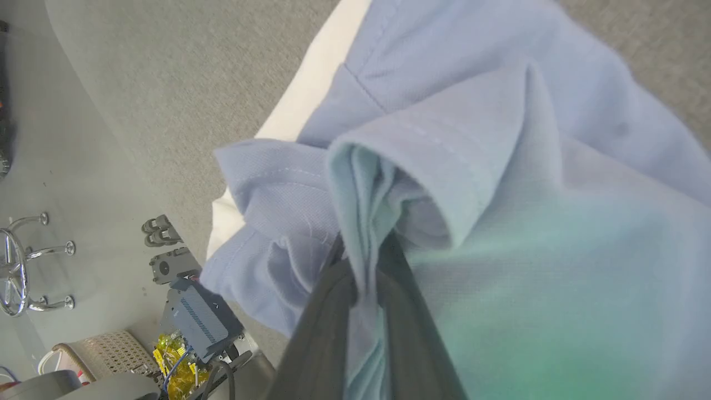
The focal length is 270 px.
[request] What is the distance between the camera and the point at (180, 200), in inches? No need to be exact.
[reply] approx. 7 inches
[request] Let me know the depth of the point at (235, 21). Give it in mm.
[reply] approx. 140 millimeters
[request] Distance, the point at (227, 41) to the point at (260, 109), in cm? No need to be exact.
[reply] approx. 4 centimeters
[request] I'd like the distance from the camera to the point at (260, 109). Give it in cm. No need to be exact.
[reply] approx. 14 centimeters
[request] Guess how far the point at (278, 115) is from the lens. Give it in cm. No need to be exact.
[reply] approx. 14 centimeters
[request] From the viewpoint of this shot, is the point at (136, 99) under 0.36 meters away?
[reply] yes
